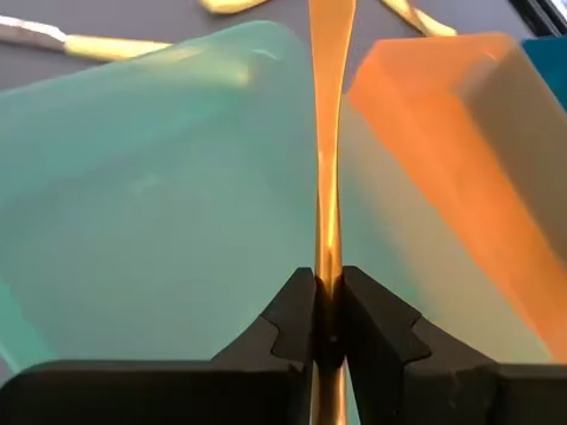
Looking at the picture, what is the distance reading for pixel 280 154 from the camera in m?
0.26

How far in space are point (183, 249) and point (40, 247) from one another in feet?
0.22

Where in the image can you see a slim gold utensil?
(326,141)

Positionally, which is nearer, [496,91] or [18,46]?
[18,46]

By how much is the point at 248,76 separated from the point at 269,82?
2.3 centimetres

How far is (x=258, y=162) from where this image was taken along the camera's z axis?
24.9 centimetres

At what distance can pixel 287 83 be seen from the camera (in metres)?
0.23

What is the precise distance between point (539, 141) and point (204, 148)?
0.28 m

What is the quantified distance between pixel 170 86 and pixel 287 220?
0.11m

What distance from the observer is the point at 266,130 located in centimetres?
26.0

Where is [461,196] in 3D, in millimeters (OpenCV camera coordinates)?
(152, -14, 323)

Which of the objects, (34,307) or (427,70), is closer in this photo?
(34,307)

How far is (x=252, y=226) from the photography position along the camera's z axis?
0.23 metres

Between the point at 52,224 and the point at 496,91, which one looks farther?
the point at 496,91

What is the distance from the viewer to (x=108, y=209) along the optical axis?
19.9 cm

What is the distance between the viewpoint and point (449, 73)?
0.34 m

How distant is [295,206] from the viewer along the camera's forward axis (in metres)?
0.25

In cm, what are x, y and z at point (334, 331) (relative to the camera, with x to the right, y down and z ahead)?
(1.2, 2.8, 9.0)
